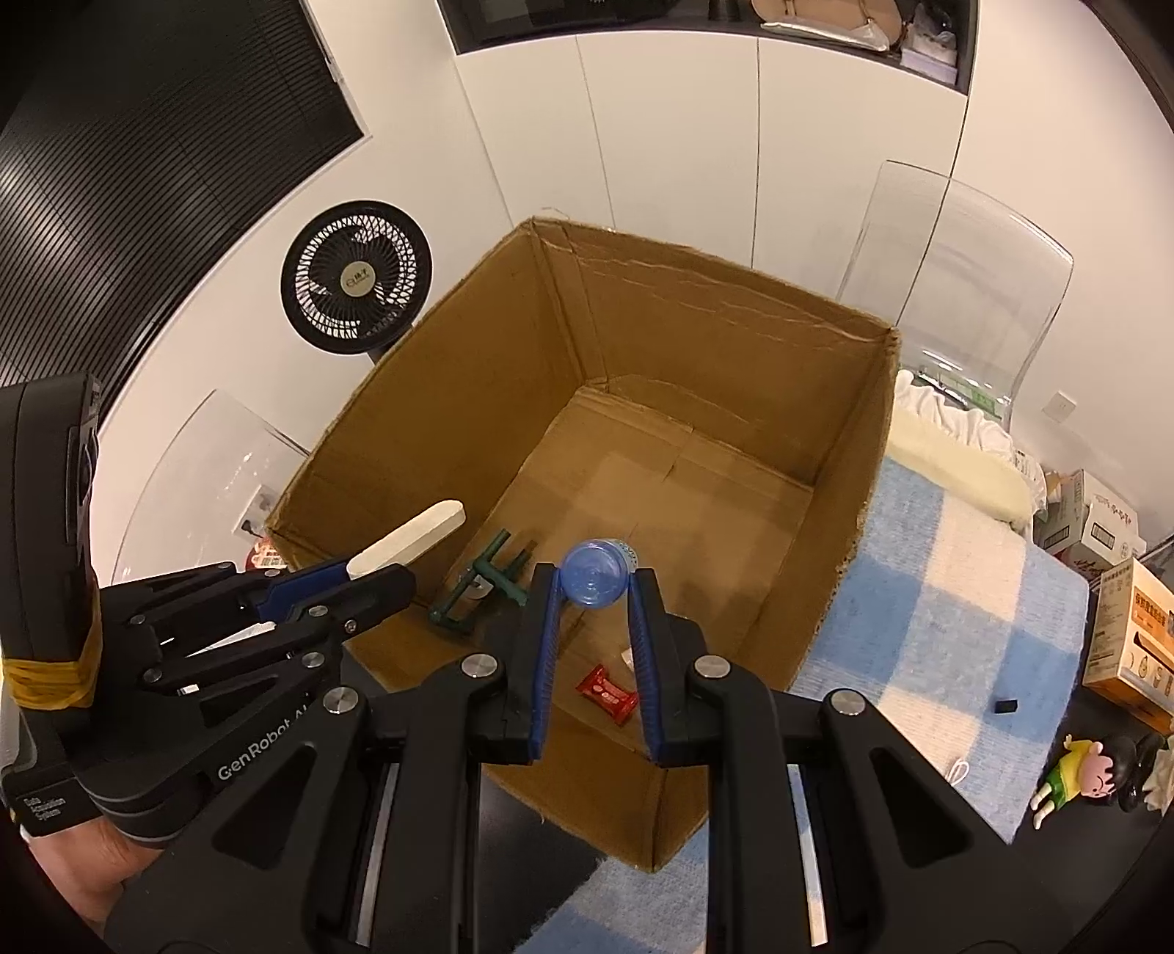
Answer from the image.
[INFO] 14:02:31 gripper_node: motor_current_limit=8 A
From where this photo was taken, how far away is the small blue bottle @ x=593, y=574? Answer: around 121 millimetres
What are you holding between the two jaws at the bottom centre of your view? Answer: I'm holding a small, round, translucent blue object.
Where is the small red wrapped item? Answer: Inside the open box
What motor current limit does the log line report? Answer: The log line reports a motor current limit of 8 A.
Measure the width of the small blue bottle @ x=593, y=574 from the image. Answer: around 20 millimetres
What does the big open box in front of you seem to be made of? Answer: It seems to be made of brown cardboard.
